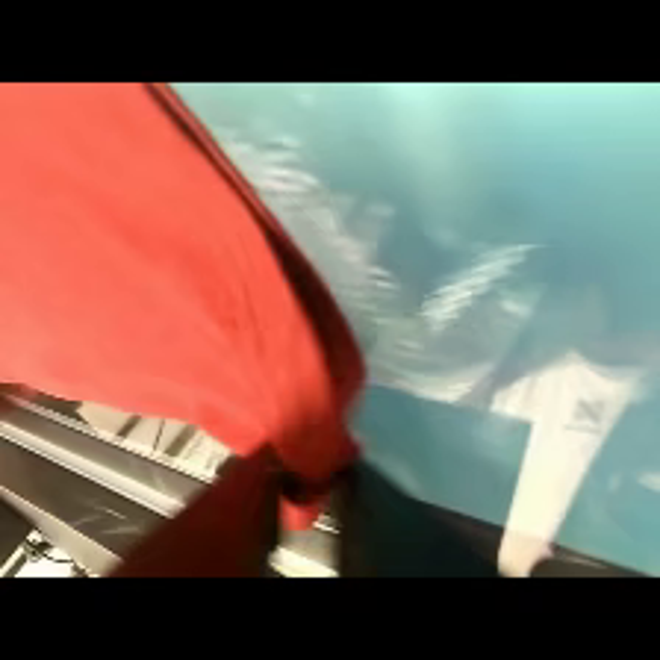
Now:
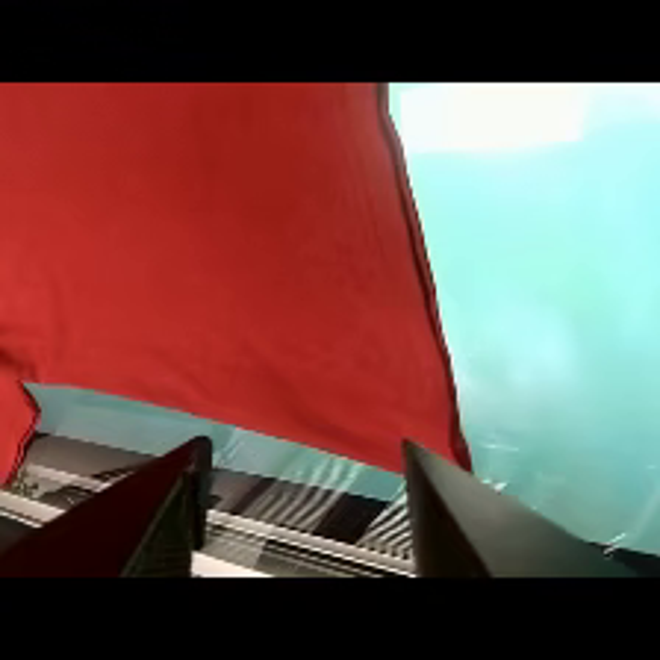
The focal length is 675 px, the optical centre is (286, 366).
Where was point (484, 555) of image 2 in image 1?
on the gripper
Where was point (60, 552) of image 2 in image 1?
on the gripper
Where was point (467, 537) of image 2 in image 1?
on the gripper
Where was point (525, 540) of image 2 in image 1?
on the gripper
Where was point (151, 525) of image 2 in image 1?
on the gripper
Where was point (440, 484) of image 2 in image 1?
on the gripper
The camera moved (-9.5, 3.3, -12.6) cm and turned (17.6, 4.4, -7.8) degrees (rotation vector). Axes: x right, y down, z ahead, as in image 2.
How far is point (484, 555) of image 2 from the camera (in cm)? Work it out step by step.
Same point in image 1: it moves with the camera, so can't triangulate
Estimated depth ≈ 11.2 cm
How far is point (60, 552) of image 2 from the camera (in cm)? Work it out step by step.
Same point in image 1: it moves with the camera, so can't triangulate
Estimated depth ≈ 10.4 cm
